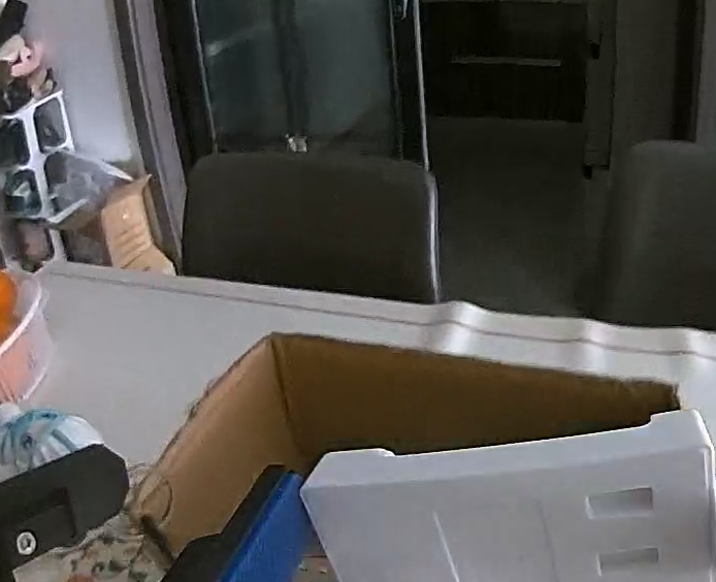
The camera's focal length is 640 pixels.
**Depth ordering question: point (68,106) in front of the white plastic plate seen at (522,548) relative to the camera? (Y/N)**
N

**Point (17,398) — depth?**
59.4 cm

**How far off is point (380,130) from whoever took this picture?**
163.5 cm

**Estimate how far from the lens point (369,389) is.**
35.9 cm

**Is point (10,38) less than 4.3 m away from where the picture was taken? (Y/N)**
Y

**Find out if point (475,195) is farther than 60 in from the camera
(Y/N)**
Y

